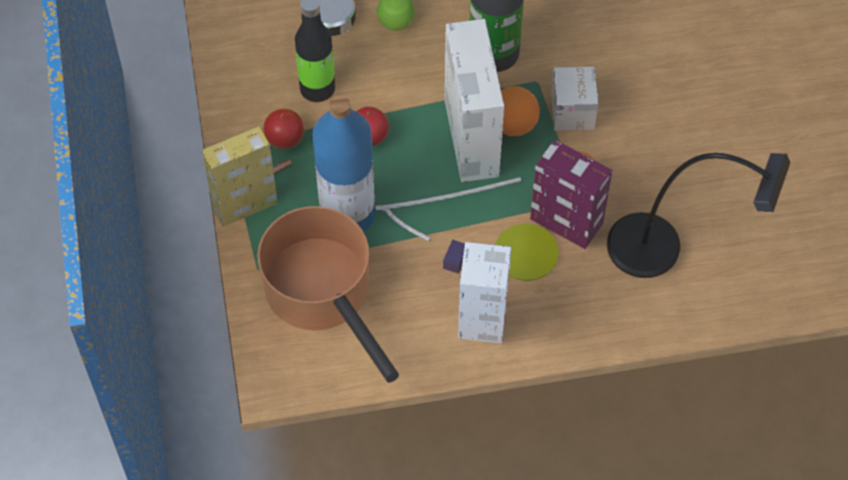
Measured from the camera, the box located at (574, 98) is 288 centimeters away.
The z-distance from the camera to the spot at pixel (527, 334) is 275 centimeters.
The distance from the camera to the spot at pixel (289, 264) comes out to 281 centimeters.
The real-world distance between the bottle located at (314, 54) and the box located at (574, 98) is approximately 43 centimeters.
Between the spot at pixel (821, 408) and the bottle located at (314, 54), the lens is nearest to the bottle located at (314, 54).
The camera sees the spot at pixel (545, 251) at a depth of 282 centimeters.
A string stretched from the spot at pixel (566, 107) to the spot at pixel (545, 251) would measure 24 centimeters.
